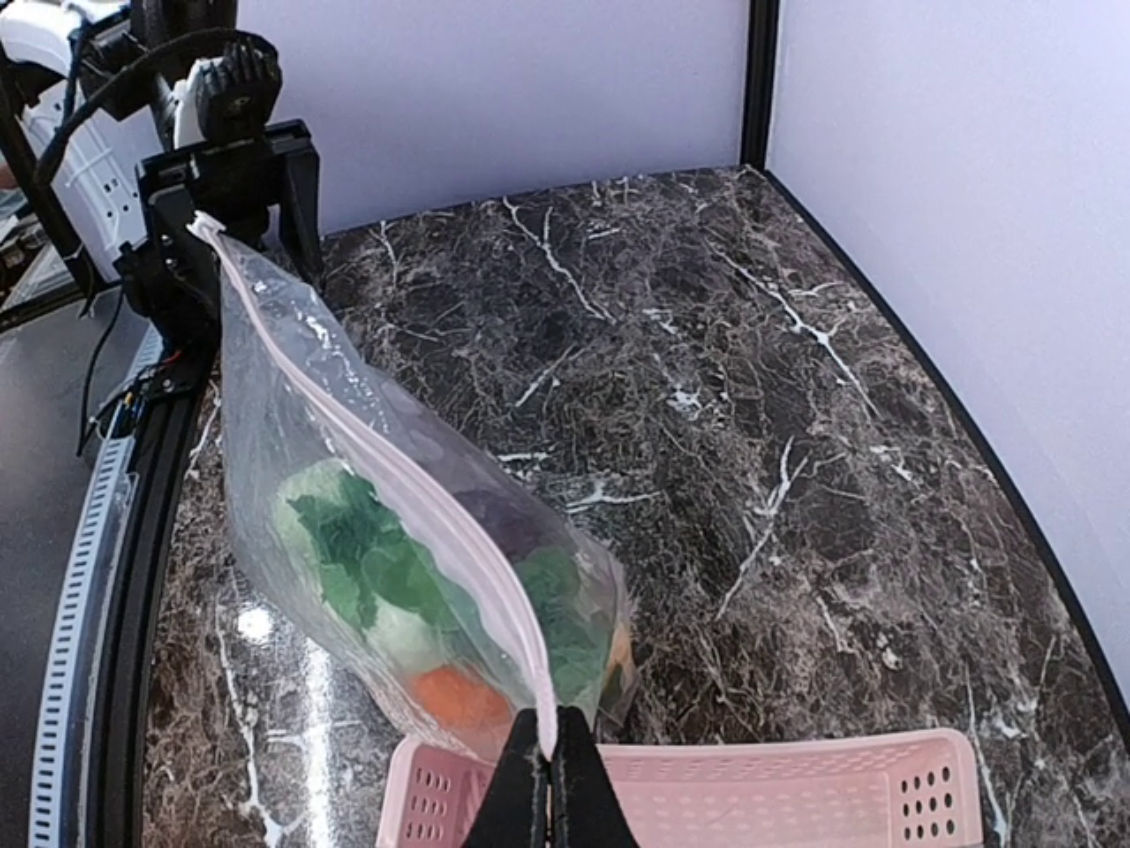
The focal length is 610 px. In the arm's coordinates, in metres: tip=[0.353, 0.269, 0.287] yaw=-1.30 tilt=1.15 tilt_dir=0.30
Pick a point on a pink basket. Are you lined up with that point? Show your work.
Pink basket: at (901, 787)
Spot straight below the gripper: (582, 817)
Gap right in the picture: about 0.189 m
Gap up in the picture: about -0.009 m (as if seen from straight overhead; perspective puts the point's pixel above the landing spot)
Picture right, in the arm's axes = (cos(yaw), sin(yaw)) = (cos(-1.30), sin(-1.30)) = (0.267, -0.964)
Picture up, in the arm's axes = (-sin(yaw), cos(yaw)) = (0.964, 0.267)
Move = gap right * picture right + gap up * picture up = 0.189 * (0.267, -0.964) + (-0.009) * (0.964, 0.267) = (0.042, -0.185) m
Target = tip + move = (0.353, 0.269) + (0.042, -0.185) = (0.395, 0.084) m
Length of the move = sqrt(0.042^2 + (-0.185)^2) = 0.190 m
Lined up (within 0.02 m)? 0.190 >= 0.02, so no
